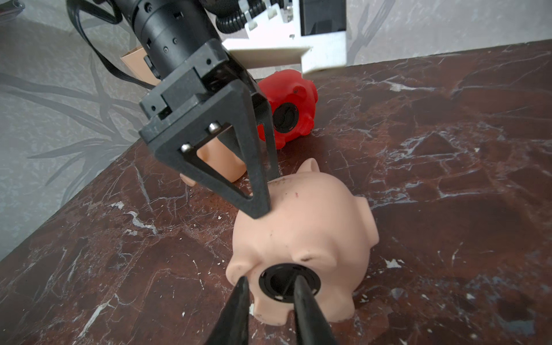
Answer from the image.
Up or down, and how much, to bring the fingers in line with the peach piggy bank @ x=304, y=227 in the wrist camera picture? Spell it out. Five millimetres up
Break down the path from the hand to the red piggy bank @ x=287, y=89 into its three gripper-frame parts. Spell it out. Twenty-two millimetres right; sixty-five millimetres up; two hundred thirty-four millimetres forward
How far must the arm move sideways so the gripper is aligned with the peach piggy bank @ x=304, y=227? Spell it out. Twenty-one millimetres right
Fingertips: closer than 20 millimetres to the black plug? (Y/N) N
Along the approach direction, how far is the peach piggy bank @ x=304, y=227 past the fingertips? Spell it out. Thirty-three millimetres
